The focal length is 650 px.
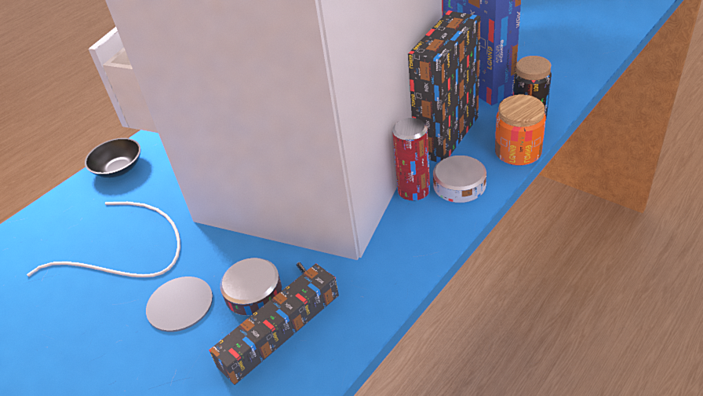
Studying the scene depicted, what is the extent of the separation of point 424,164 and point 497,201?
136mm

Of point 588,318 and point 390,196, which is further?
point 588,318

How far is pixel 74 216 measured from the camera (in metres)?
1.12

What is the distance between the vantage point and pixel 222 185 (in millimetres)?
982

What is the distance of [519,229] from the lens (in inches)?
81.06

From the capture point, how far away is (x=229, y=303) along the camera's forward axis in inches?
36.02

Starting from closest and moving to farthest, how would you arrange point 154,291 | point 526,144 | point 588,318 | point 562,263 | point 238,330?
1. point 238,330
2. point 154,291
3. point 526,144
4. point 588,318
5. point 562,263

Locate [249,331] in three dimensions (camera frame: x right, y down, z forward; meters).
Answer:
(-0.133, 0.175, 0.850)

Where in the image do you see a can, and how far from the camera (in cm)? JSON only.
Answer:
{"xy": [411, 159], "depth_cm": 99.1}

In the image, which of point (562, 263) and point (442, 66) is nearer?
point (442, 66)

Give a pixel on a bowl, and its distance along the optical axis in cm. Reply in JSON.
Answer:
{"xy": [113, 157], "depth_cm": 122.8}

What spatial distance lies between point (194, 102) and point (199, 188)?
0.573 ft

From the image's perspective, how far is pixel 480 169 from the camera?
1.04m

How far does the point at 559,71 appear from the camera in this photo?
127.6 centimetres

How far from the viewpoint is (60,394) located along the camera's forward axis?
34.00 inches

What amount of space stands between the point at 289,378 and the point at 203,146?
1.141 feet

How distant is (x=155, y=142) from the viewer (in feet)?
4.13

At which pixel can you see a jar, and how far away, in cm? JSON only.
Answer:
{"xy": [519, 130], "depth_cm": 103.5}

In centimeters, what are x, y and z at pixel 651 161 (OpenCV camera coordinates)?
(88.7, -10.8, 191.6)

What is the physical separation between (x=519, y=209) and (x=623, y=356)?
0.59 meters
